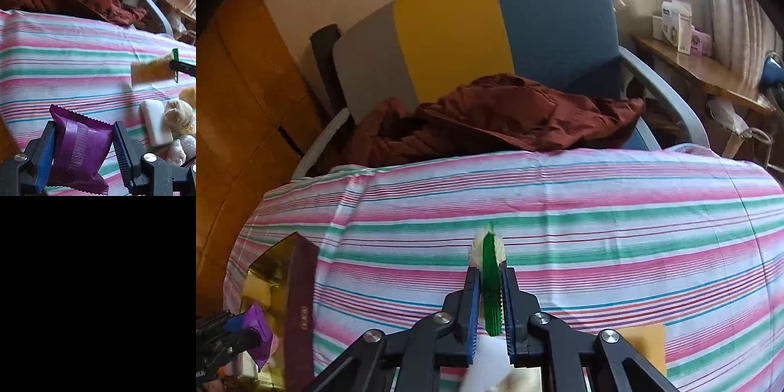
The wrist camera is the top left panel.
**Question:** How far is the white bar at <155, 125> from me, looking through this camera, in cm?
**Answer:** 31 cm.

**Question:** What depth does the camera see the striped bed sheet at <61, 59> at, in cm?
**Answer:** 31 cm.

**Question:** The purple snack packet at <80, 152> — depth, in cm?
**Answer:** 10 cm.

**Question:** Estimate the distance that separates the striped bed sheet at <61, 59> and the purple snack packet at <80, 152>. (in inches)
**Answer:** 9 in.

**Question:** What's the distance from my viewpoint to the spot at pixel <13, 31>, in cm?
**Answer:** 29 cm.

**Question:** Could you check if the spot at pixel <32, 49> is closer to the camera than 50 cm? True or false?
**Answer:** True.

